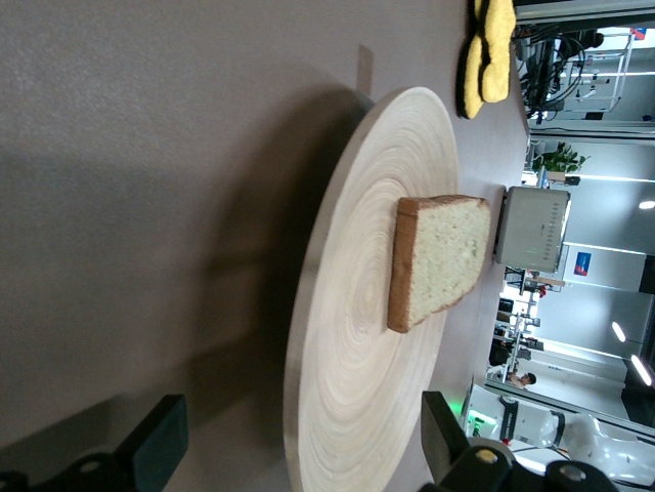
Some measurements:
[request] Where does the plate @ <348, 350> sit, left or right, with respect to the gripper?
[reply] Confirmed: right.
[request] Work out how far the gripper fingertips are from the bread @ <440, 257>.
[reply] The bread @ <440, 257> is 0.227 m away.
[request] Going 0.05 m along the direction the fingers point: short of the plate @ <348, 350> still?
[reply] Yes
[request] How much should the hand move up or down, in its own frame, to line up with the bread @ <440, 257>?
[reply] The gripper should go 0.039 m up.
